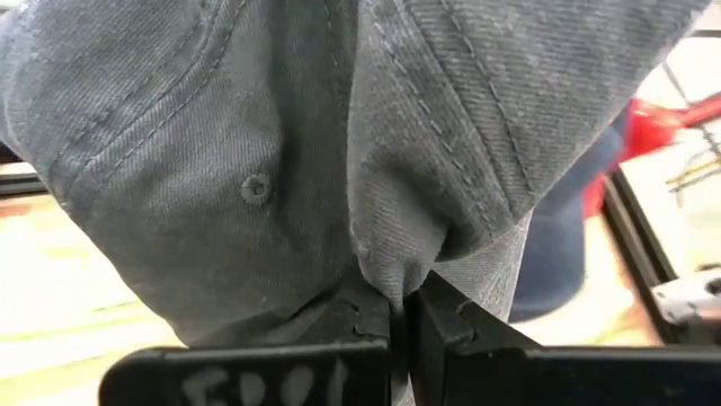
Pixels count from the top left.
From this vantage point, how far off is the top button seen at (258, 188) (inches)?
3.6

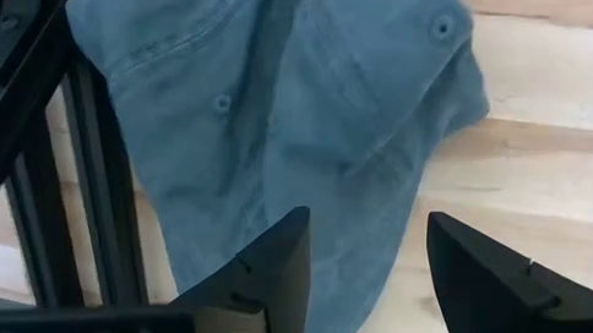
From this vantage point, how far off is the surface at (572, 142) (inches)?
7.5

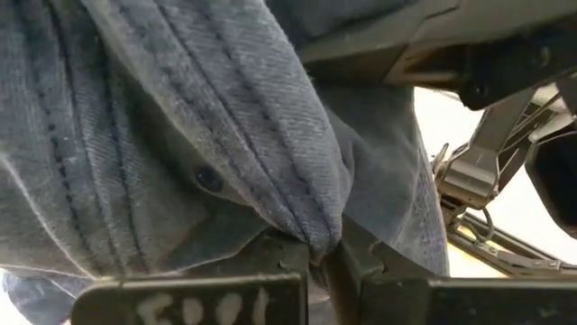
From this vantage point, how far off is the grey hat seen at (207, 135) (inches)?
2.8

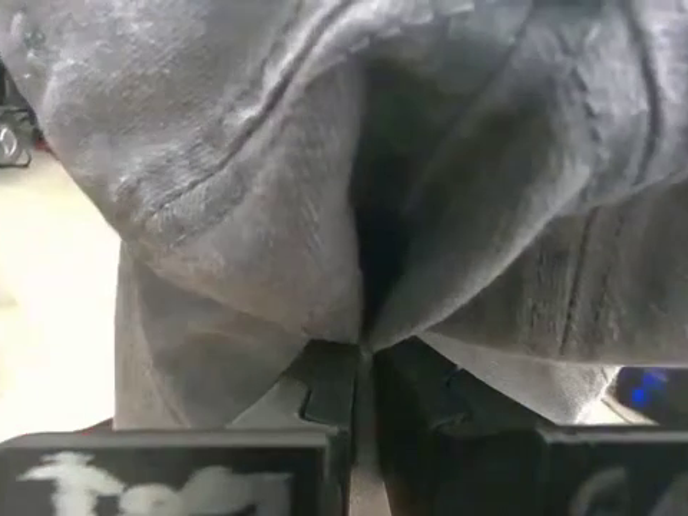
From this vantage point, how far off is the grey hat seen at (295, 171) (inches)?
3.3

